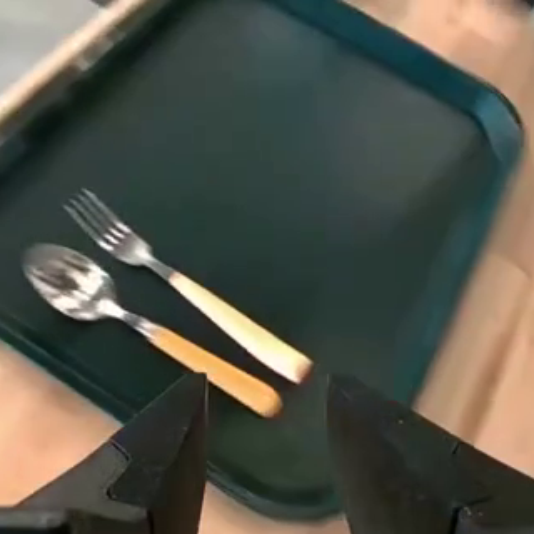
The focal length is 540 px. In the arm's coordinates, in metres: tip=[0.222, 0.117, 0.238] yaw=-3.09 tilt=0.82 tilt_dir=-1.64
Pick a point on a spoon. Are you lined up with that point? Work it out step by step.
Spoon: pixel (70, 281)
Where the gripper would land if lowered straight down: (187, 518)
Gap right in the image ≈ -0.086 m
Gap up in the image ≈ 0.147 m
Image right, in the arm's axes = (cos(yaw), sin(yaw)) = (cos(-3.09), sin(-3.09)) = (-0.999, -0.052)
Image up, in the arm's axes = (-sin(yaw), cos(yaw)) = (0.052, -0.999)
Move = gap right × image right + gap up × image up = -0.086 × (-0.999, -0.052) + 0.147 × (0.052, -0.999) = (0.094, -0.142) m
Goal = tip + move = (0.222, 0.117) + (0.094, -0.142) = (0.316, -0.025) m
Distance to move = √(0.094² + (-0.142)²) = 0.170 m
Lined up (within 0.02 m)? 0.170 ≥ 0.02, so no
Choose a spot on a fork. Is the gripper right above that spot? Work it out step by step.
Fork: pixel (99, 222)
Where the gripper would land if lowered straight down: (187, 518)
Gap right in the image ≈ -0.073 m
Gap up in the image ≈ 0.204 m
Image right, in the arm's axes = (cos(yaw), sin(yaw)) = (cos(-3.09), sin(-3.09)) = (-0.999, -0.052)
Image up, in the arm's axes = (-sin(yaw), cos(yaw)) = (0.052, -0.999)
Move = gap right × image right + gap up × image up = -0.073 × (-0.999, -0.052) + 0.204 × (0.052, -0.999) = (0.084, -0.200) m
Goal = tip + move = (0.222, 0.117) + (0.084, -0.200) = (0.306, -0.083) m
Distance to move = √(0.084² + (-0.200)²) = 0.217 m
Lined up (within 0.02 m)? 0.217 ≥ 0.02, so no
